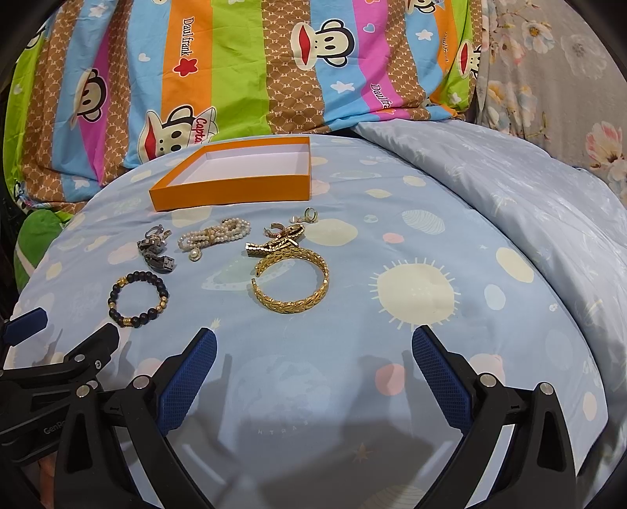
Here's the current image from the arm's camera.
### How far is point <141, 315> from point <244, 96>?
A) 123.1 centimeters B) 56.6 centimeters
B) 56.6 centimeters

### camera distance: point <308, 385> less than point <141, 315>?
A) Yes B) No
A) Yes

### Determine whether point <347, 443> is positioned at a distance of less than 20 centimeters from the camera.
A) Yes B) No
A) Yes

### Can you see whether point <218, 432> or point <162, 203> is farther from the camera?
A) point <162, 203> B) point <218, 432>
A) point <162, 203>

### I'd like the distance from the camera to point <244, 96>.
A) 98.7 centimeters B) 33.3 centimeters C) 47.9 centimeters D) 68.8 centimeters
C) 47.9 centimeters

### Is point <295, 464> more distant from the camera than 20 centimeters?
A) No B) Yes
A) No

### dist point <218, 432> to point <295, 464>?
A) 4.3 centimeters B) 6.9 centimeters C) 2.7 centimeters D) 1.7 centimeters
A) 4.3 centimeters

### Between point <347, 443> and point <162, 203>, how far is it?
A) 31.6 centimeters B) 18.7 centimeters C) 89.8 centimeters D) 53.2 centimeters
A) 31.6 centimeters

